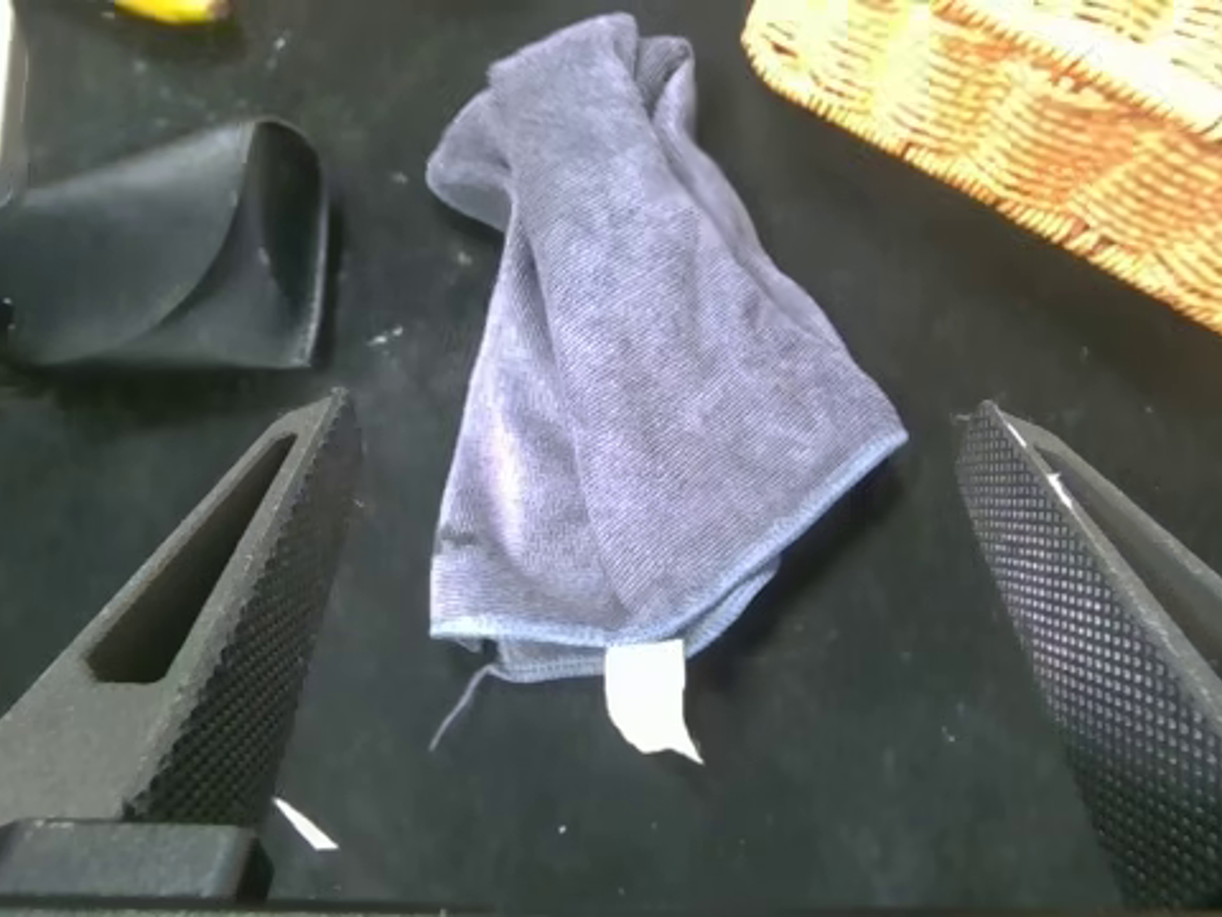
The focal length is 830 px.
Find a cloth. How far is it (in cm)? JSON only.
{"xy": [630, 406], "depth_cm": 22.0}
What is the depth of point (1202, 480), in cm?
22.8
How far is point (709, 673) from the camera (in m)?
0.232
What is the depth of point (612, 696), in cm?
22.7
